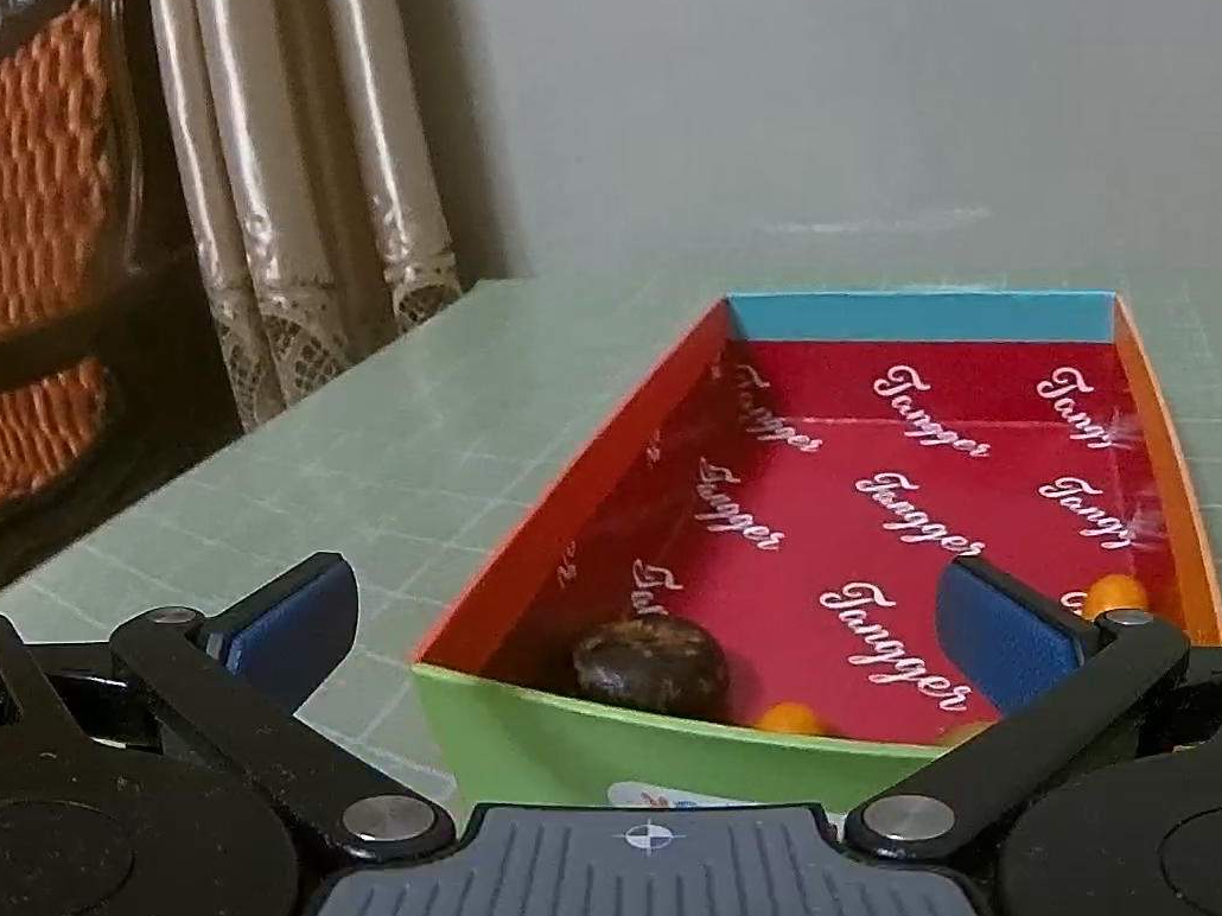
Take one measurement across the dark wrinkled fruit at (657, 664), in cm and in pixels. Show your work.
Actual size ≈ 4.0 cm
Endpoints: (573, 652), (727, 674)
Apparent size = √((727 − 573)² + (674 − 652)²) = 156 px
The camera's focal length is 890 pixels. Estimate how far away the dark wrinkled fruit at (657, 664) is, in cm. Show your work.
Depth = focal length × actual size ÷ apparent size = 890 × 4.0 ÷ 156 = 22.8 cm
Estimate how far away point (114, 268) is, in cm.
71.0
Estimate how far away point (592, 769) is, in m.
0.16
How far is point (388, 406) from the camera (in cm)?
46.9
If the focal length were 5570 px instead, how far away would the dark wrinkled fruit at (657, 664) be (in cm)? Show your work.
Depth = focal length × actual size ÷ apparent size = 5570 × 4.0 ÷ 156 = 142.8 cm
